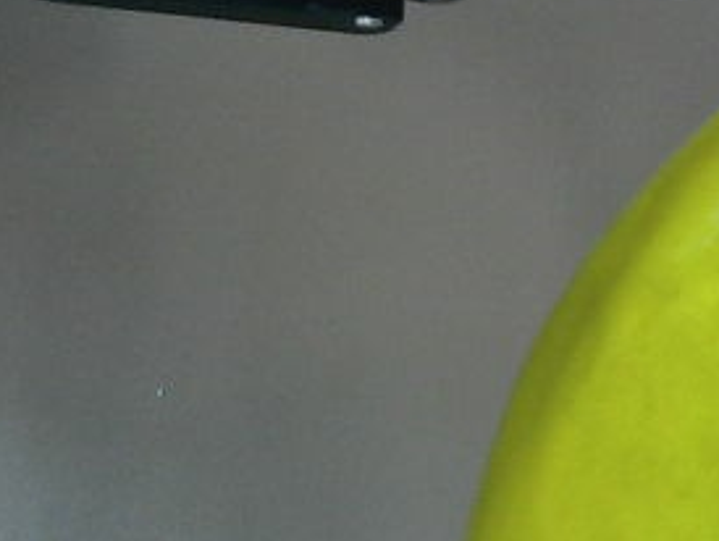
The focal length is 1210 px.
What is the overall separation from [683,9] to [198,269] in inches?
8.36

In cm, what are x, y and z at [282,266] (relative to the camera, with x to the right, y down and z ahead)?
(-2.9, -0.2, 46.7)

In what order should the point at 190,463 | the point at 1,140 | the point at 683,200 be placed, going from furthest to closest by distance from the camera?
the point at 1,140, the point at 190,463, the point at 683,200

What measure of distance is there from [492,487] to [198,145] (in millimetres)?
376

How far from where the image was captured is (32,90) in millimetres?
515

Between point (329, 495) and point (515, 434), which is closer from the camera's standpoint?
point (515, 434)

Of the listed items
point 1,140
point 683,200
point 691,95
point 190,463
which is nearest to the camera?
point 683,200

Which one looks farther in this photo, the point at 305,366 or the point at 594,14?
the point at 305,366

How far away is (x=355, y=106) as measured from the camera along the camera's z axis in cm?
44.8

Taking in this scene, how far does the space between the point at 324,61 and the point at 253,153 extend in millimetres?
46

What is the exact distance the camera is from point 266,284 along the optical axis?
470 millimetres

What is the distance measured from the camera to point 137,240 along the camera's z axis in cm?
49.6

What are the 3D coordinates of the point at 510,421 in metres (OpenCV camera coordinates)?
(0.015, 0.015, 0.119)

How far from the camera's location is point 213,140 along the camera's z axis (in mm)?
477

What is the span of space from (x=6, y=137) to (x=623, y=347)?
0.452m

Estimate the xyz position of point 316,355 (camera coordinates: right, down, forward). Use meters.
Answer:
(-0.016, 0.031, 0.463)

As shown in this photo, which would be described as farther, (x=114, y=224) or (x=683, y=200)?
(x=114, y=224)

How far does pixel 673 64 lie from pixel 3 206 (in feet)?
0.944

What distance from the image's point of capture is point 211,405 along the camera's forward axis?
0.485 m

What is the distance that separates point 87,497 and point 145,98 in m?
0.162

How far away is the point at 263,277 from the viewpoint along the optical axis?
1.544ft

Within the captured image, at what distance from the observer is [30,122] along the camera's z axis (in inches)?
20.34

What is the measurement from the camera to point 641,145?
40.0 centimetres
